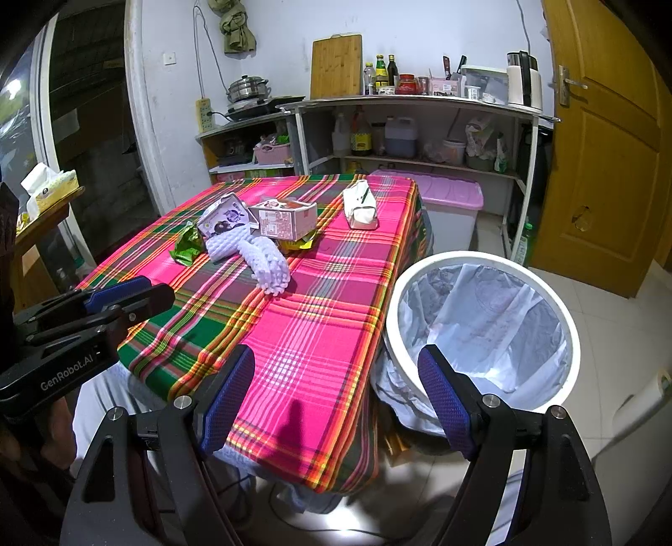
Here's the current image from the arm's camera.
(1) Tell me how far into the scene the pink-lidded storage box at (445, 202) sits, measured from the camera.
A: 892 millimeters B: 257 millimeters C: 389 millimeters D: 589 millimeters
Solution: A: 892 millimeters
(2) Tell me how far into the scene the spot at (159, 413) sits, measured from the camera.
A: 103 millimeters B: 63 millimeters C: 169 millimeters
Solution: B: 63 millimeters
(3) Tell me how far into the scene the spot at (553, 296) sits, measured from the camera.
A: 248 millimeters B: 978 millimeters C: 125 millimeters D: 493 millimeters
Solution: A: 248 millimeters
(4) Tell me how far into the scene the spot at (260, 195) sits, measured from the camera.
A: 782 millimeters B: 540 millimeters C: 1134 millimeters D: 373 millimeters
Solution: B: 540 millimeters
(5) Tell me how far into the scene the spot at (384, 295) sits, measured from the camera.
A: 1086 millimeters B: 253 millimeters C: 524 millimeters
Solution: B: 253 millimeters
(6) Tell me how far into the scene the spot at (149, 371) sits, measured from the camera.
A: 374 millimeters B: 185 millimeters
Solution: B: 185 millimeters
(7) How far from the camera would you say the spot at (156, 114) is?
A: 1783 millimeters B: 964 millimeters C: 282 millimeters D: 521 millimeters
Solution: B: 964 millimeters
(8) Measure the spot at (553, 296) to the pink-lidded storage box at (445, 202), straight line.
A: 505 millimeters B: 735 millimeters C: 1069 millimeters D: 1557 millimeters
Solution: B: 735 millimeters
